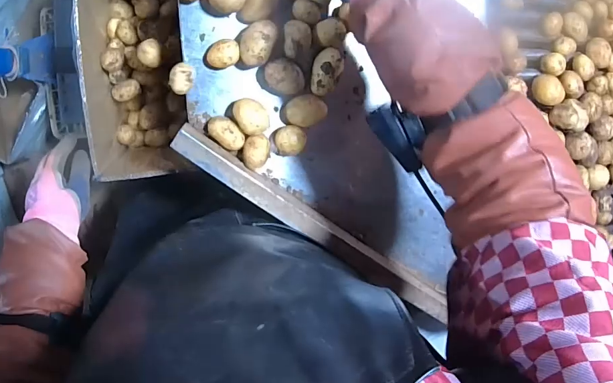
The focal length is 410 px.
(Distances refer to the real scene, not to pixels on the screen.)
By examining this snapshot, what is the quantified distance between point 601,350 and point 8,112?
1.33 m

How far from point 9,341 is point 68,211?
17.1 centimetres

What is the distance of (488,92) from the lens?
0.31 meters

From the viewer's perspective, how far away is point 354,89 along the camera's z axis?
21.11 inches

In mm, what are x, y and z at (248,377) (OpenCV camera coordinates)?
(-26, 90, 181)

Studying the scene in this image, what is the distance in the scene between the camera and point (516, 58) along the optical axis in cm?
53.7

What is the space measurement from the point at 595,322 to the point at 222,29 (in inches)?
19.45

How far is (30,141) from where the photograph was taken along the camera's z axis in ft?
3.06

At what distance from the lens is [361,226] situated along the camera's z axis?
0.59 metres

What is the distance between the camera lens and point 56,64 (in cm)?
77.9

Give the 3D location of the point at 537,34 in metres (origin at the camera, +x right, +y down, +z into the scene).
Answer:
(0.391, -0.248, 0.570)

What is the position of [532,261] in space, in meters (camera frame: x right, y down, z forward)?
(0.150, 0.048, 0.241)

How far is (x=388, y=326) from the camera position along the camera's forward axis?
21.9 centimetres

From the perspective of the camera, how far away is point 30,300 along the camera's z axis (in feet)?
1.11

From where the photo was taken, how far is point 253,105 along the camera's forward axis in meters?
0.49
